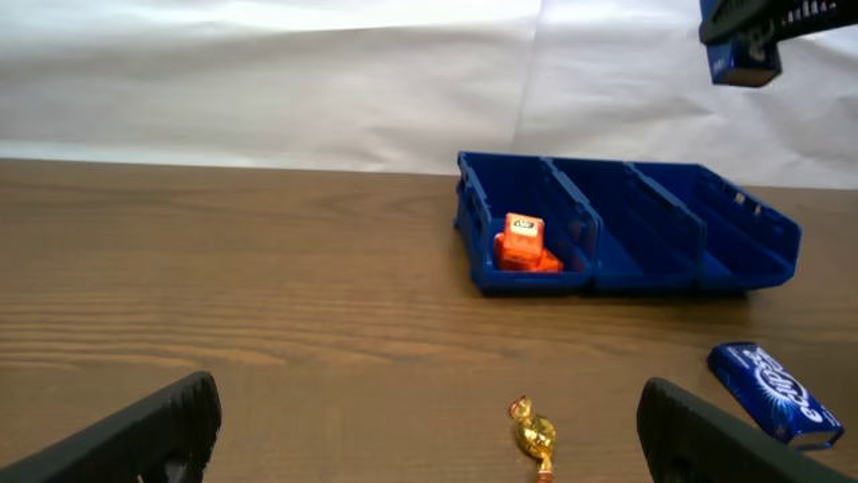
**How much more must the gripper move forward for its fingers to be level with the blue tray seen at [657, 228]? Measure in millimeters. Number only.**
338

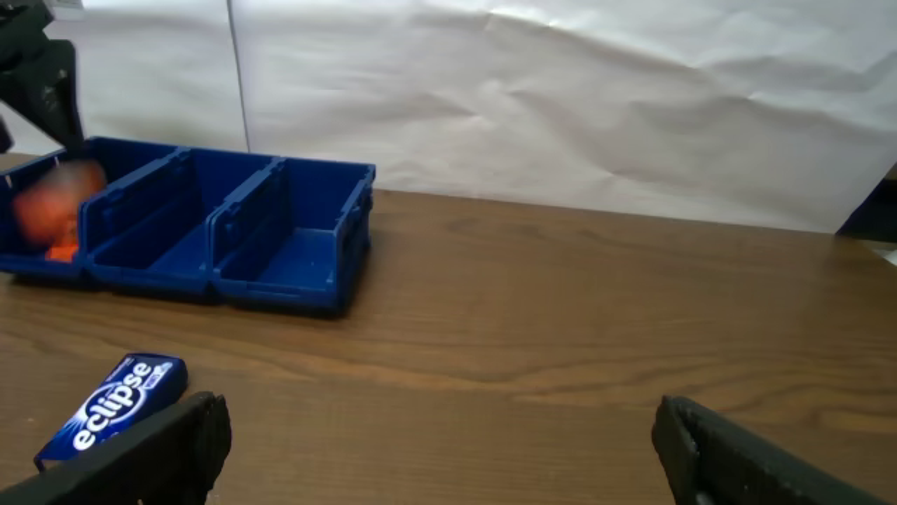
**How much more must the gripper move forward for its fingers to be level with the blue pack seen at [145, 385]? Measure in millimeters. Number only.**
127

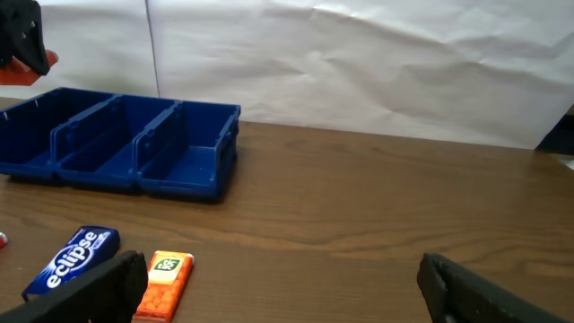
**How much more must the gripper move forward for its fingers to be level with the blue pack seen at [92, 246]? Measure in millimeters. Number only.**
127

